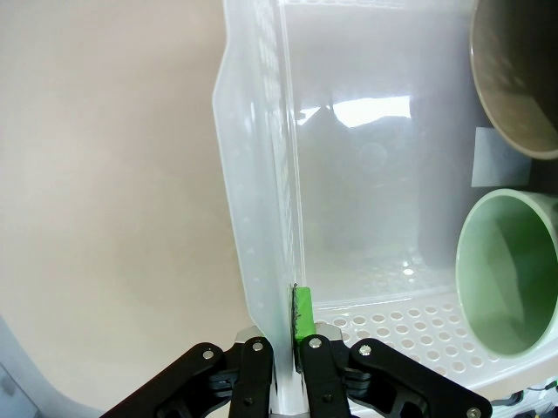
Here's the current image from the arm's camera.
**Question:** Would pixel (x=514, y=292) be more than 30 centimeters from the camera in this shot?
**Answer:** no

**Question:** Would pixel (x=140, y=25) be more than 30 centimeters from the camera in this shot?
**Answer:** no

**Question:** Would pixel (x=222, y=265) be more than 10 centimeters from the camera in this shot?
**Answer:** yes

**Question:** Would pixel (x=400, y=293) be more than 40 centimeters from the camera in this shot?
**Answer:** no

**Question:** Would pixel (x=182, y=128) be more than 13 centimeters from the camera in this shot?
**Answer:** yes

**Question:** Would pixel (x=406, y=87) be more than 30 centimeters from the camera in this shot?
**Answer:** no

